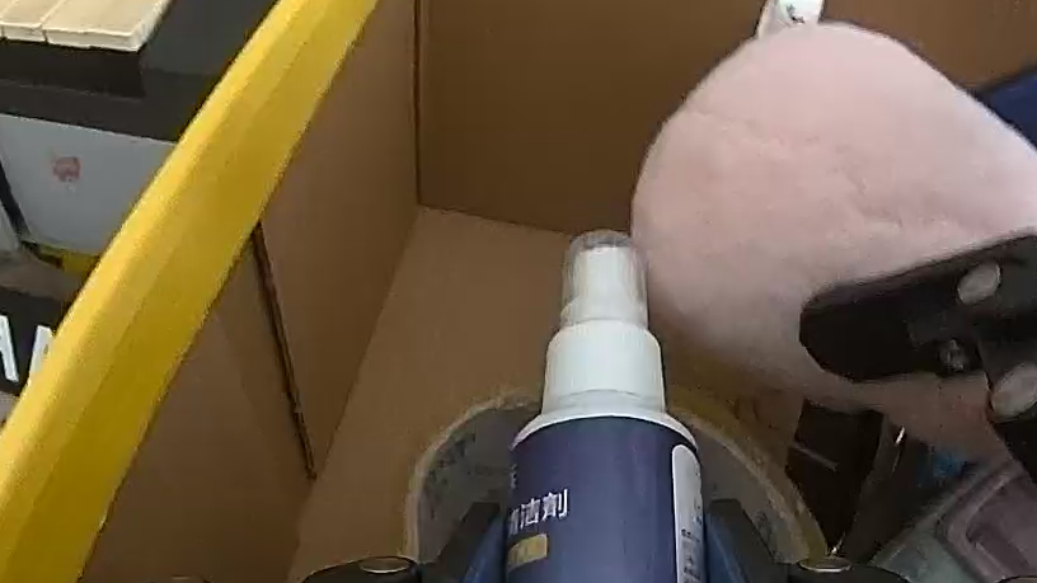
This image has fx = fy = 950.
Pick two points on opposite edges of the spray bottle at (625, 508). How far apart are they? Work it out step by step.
Physical span ≈ 2.9 cm
Endpoints: (507, 512), (702, 507)
Span in pixels = sqrt((702 - 507)^2 + (512 - 507)^2) = 195 px
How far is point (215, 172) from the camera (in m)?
0.130
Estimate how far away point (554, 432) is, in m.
0.143
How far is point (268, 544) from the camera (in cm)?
18.9
